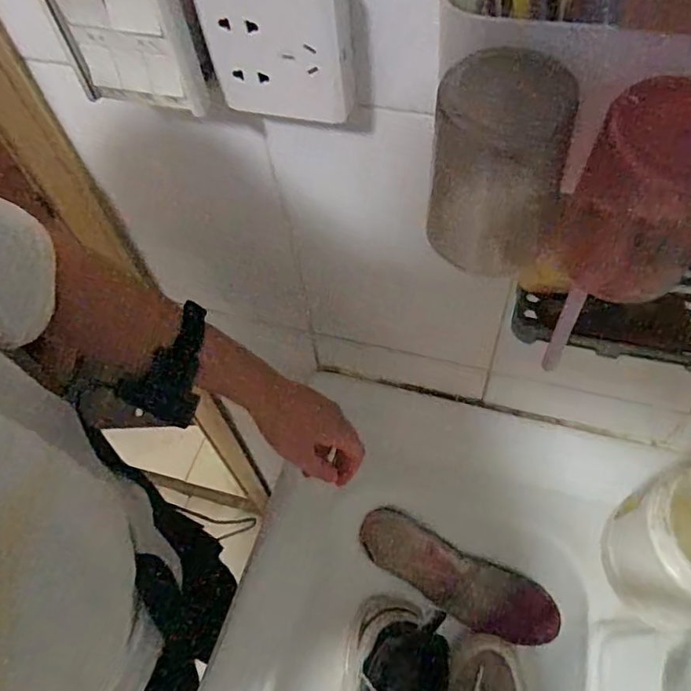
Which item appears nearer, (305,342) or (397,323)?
(397,323)

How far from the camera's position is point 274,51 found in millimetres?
339

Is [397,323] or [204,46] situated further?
[397,323]

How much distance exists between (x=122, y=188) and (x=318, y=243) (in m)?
0.178

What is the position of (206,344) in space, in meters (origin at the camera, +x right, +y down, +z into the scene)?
(-0.123, -0.002, 0.526)

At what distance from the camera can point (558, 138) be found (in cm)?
27.7

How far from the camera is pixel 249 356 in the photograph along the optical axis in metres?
0.538

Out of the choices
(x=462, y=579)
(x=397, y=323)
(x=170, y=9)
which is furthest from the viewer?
(x=462, y=579)

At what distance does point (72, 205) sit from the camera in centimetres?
54.1

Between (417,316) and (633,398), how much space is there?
0.235 m

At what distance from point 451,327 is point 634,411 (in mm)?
214

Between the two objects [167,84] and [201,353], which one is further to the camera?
[201,353]

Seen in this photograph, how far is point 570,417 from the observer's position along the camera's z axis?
0.621m

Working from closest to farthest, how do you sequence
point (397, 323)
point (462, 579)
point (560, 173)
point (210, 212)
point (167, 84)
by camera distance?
1. point (560, 173)
2. point (167, 84)
3. point (210, 212)
4. point (397, 323)
5. point (462, 579)

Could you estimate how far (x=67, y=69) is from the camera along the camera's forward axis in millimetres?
426

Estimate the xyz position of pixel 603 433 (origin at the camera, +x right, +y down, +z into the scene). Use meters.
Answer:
(0.283, 0.096, 0.622)

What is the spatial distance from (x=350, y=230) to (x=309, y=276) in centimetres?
8.4

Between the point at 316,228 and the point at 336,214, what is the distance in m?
0.028

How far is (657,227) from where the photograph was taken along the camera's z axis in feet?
0.988

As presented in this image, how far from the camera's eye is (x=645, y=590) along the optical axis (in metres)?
0.452

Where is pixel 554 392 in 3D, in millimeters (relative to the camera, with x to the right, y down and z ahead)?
(220, 49, 598)

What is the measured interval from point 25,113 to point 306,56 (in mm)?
266

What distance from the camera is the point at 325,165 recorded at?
17.24 inches
